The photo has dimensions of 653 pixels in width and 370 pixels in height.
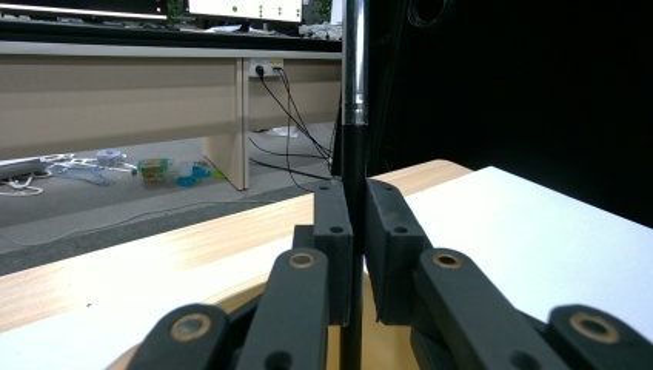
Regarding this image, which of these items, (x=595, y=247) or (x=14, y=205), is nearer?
(x=595, y=247)

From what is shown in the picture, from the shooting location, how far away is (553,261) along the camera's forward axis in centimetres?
36.1

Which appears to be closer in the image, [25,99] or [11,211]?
[25,99]

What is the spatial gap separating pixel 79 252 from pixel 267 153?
47.39 inches

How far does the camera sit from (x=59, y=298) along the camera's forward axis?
10.89 inches

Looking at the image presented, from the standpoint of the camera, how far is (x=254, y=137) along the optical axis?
7.982 feet

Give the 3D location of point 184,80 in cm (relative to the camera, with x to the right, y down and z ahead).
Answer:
(-61.0, -44.5, 142.2)

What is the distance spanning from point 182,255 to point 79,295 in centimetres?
9.1

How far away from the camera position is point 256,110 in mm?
1644

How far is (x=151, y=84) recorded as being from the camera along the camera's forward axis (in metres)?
1.367

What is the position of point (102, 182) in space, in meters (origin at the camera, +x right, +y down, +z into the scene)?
(-1.205, -0.013, 1.783)

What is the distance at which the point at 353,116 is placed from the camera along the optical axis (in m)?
0.106

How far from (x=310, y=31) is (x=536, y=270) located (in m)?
1.747

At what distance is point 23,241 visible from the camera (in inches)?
52.00

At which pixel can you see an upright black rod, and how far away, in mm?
[353,154], 109 mm

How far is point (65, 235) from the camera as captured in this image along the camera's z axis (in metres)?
1.381

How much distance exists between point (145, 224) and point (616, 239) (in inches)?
62.96

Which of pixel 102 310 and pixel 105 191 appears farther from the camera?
pixel 105 191
